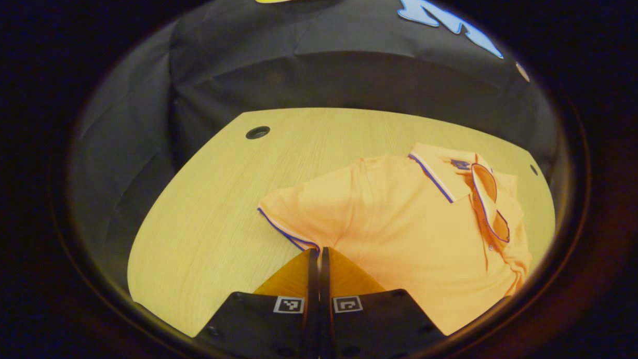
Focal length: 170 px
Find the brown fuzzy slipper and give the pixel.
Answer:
Not in frame
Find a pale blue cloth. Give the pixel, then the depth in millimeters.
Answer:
Not found
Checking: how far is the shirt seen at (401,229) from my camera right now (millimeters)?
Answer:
153 mm
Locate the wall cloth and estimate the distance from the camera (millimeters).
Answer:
(307,78), 361 mm
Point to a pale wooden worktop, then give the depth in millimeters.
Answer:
(209,197), 211 mm
